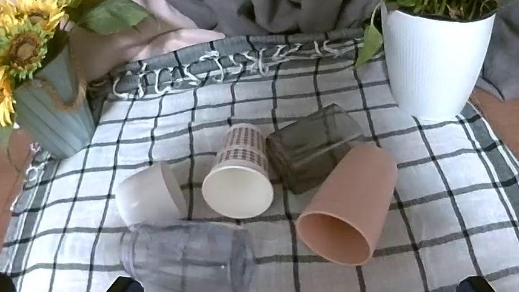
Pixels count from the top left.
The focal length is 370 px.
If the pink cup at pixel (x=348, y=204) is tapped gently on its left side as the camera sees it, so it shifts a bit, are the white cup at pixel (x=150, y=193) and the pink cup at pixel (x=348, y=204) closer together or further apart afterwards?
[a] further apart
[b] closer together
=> [a] further apart
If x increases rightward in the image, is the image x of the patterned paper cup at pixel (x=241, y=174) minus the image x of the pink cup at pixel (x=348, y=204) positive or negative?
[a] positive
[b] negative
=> [b] negative
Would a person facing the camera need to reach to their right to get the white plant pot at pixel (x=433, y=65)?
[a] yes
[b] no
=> [b] no
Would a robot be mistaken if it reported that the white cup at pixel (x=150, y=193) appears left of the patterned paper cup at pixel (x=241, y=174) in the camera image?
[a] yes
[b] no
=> [b] no
